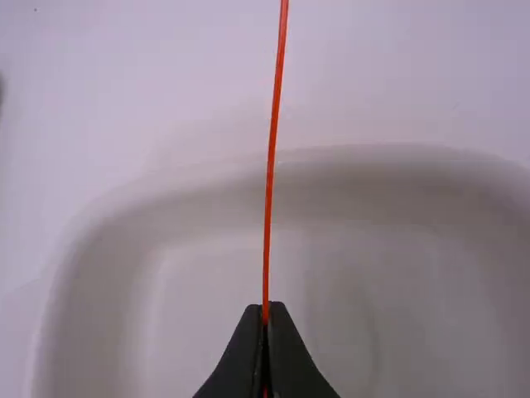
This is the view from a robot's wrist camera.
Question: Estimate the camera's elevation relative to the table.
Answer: 14.9 cm

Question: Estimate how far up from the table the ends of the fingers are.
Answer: 5.3 cm

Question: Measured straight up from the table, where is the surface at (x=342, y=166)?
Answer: 3.5 cm

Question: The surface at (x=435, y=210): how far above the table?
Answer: 1.7 cm

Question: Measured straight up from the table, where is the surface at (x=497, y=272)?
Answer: 1.7 cm

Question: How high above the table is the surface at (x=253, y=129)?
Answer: 0.0 cm

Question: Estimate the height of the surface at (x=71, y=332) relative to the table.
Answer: 3.3 cm

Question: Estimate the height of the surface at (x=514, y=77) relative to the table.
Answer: 0.0 cm

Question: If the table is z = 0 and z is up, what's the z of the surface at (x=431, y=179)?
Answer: 3.0 cm

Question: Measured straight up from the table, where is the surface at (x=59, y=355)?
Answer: 3.7 cm

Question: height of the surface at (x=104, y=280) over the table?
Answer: 2.4 cm

